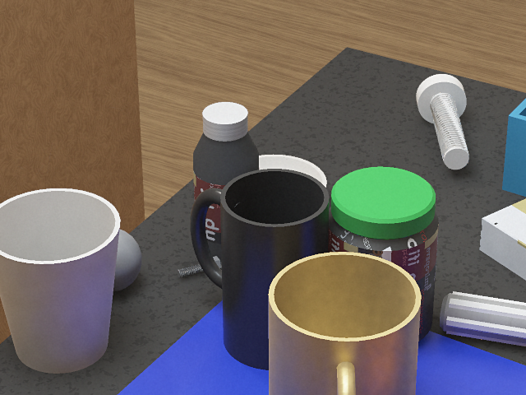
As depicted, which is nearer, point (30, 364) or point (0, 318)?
point (30, 364)

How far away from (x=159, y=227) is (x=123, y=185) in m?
0.429

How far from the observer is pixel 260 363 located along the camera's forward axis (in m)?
1.018

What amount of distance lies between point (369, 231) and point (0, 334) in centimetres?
57.3

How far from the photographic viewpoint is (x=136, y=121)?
157.0 centimetres

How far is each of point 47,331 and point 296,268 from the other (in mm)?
164

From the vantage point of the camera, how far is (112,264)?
3.264 feet

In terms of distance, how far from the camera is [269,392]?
3.108 feet

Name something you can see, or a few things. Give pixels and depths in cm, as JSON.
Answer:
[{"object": "bolt", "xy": [445, 114], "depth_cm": 123.7}, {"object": "cup", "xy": [58, 292], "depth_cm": 97.5}]

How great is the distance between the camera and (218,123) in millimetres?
1072

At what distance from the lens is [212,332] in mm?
1053

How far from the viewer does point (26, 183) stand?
1.433 meters

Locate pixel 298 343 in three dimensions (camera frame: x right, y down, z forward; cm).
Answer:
(2.0, 8.0, 89.6)

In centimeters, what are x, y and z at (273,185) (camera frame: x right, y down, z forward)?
(0.6, -0.7, 102.1)

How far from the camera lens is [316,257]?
95.1 cm

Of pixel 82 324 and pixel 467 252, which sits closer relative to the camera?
pixel 82 324

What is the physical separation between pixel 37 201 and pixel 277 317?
0.671ft
